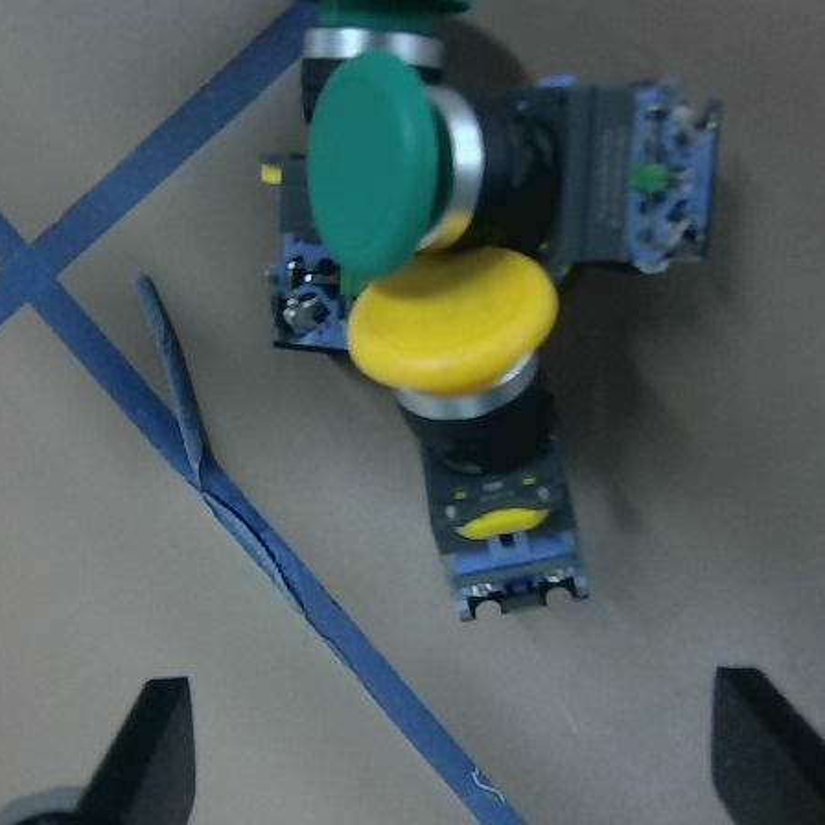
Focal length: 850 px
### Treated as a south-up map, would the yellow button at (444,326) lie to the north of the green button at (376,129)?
yes

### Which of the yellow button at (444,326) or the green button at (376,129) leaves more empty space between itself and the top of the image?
the yellow button

